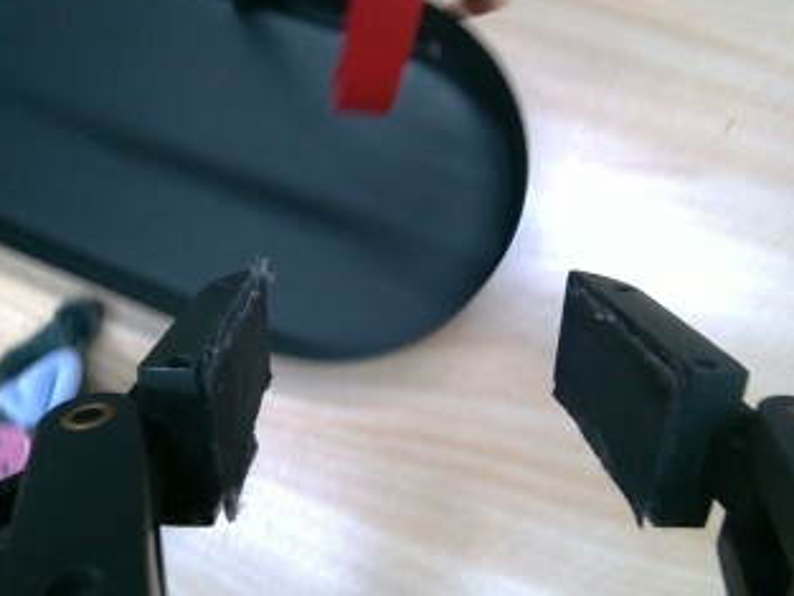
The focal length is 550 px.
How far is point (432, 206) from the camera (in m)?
0.231
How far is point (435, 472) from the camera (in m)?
0.215
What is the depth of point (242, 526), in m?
0.218
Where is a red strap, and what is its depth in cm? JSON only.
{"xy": [371, 79], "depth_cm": 15.6}
